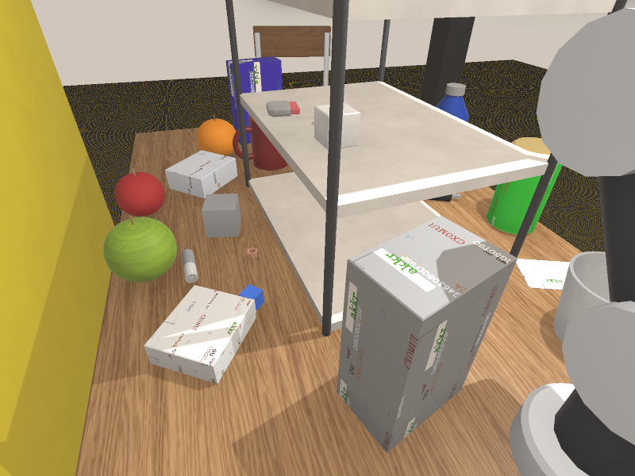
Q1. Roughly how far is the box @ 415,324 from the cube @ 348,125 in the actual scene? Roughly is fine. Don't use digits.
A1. Twenty-four centimetres

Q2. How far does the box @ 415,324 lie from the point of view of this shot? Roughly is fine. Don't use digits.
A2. Twenty centimetres

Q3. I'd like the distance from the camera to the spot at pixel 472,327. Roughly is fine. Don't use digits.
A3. Twenty-six centimetres

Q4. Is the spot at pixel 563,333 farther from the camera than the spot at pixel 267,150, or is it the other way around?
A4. The spot at pixel 267,150

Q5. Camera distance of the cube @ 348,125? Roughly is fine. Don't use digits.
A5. Thirty-eight centimetres

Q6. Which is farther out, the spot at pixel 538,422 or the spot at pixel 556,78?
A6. The spot at pixel 538,422

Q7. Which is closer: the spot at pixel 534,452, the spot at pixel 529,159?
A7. The spot at pixel 534,452

